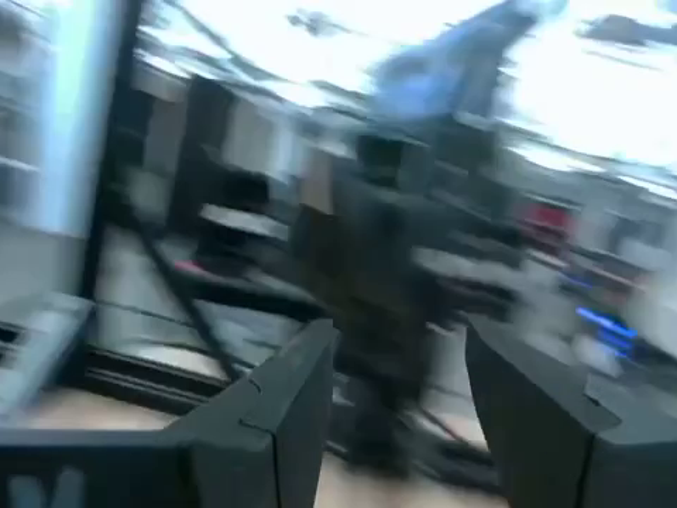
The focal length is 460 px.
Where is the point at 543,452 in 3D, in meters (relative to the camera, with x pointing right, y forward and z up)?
(0.032, 0.070, -0.031)

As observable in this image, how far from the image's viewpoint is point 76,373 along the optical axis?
20.59 inches

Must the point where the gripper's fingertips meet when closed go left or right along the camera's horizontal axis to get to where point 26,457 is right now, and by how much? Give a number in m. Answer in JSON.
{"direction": "left", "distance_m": 0.039}

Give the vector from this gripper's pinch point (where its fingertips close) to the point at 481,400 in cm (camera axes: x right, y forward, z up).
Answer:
(1.5, -1.5, -1.1)

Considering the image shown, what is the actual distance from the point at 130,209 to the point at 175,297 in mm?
104

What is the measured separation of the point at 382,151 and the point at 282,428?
9.73 inches

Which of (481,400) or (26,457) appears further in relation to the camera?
(481,400)

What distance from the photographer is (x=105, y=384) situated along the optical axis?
20.74 inches

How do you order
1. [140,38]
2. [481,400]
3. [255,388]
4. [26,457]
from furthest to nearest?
[140,38], [481,400], [255,388], [26,457]

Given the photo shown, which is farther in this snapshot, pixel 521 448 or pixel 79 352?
pixel 79 352

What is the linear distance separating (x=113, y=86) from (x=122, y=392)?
33.1 centimetres

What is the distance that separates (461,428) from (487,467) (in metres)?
0.08

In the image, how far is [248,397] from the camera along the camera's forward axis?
0.223ft

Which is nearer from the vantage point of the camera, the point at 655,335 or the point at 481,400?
the point at 481,400

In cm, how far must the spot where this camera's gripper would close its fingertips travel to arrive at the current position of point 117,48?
48.1

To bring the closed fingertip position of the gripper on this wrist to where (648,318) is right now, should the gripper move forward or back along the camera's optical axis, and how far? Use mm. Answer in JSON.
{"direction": "forward", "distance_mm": 77}

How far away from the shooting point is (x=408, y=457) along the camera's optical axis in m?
0.52

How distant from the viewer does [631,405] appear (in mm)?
63

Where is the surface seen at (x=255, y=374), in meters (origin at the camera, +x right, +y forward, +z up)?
(-0.013, 0.075, -0.020)

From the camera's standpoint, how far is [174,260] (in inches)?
19.97

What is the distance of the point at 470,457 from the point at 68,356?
0.48 metres

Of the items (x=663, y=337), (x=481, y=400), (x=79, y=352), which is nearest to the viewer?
(x=481, y=400)

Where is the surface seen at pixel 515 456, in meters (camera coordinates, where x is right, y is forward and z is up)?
(0.031, 0.080, -0.036)

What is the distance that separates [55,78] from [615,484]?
12.086ft

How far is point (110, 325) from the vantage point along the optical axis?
0.53 m

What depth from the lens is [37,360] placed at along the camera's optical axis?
467 millimetres

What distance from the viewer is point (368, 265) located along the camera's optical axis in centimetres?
26.7
